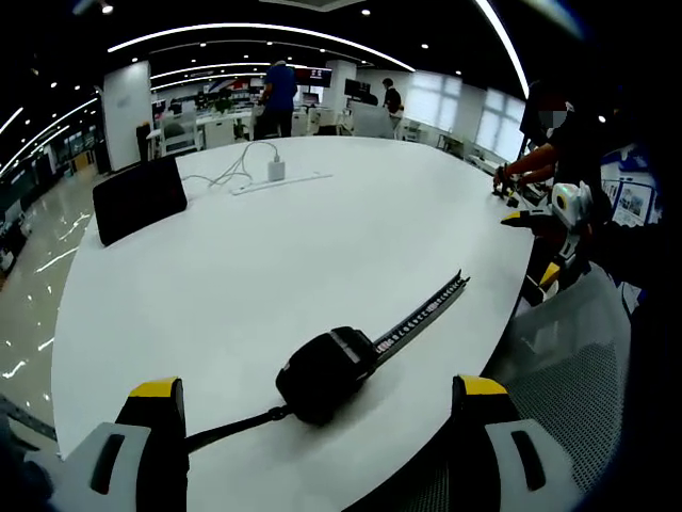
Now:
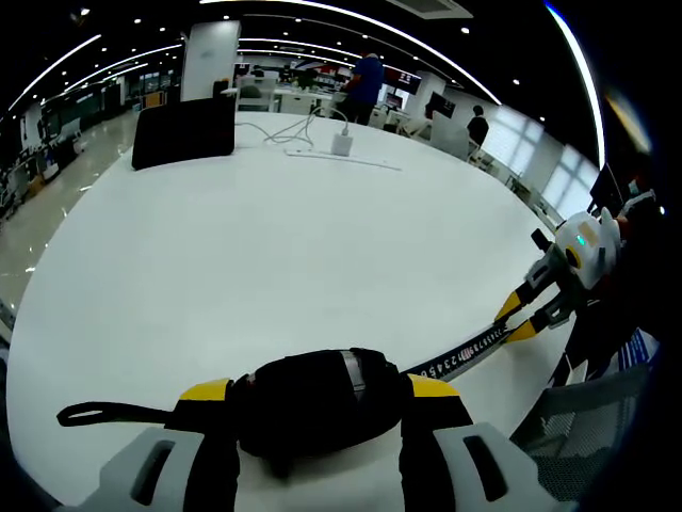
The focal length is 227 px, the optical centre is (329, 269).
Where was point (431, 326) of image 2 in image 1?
[395, 298]
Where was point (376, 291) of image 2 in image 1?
[345, 287]
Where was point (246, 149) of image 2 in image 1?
[197, 200]
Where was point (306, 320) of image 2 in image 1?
[303, 325]
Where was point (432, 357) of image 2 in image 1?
[404, 318]
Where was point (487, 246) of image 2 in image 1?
[428, 217]
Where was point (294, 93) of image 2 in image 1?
[215, 119]
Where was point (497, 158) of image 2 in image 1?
[422, 122]
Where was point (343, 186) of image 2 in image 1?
[291, 208]
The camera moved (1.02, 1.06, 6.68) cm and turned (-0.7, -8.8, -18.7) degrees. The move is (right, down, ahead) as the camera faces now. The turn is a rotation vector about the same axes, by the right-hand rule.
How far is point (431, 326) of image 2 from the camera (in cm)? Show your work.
In image 1: (395, 298)
Lens distortion: too large to triangulate
Estimated depth ~ 21.9 cm
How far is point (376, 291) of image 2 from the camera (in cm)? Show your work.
In image 1: (345, 287)
Lens distortion: small
With the camera's turn undone = (345, 287) rotated by (0.7, 8.8, 18.7) degrees = (374, 295)
Disparity in y = 295 - 291 = 4 px, too small to triangulate
Estimated depth ~ 23.6 cm
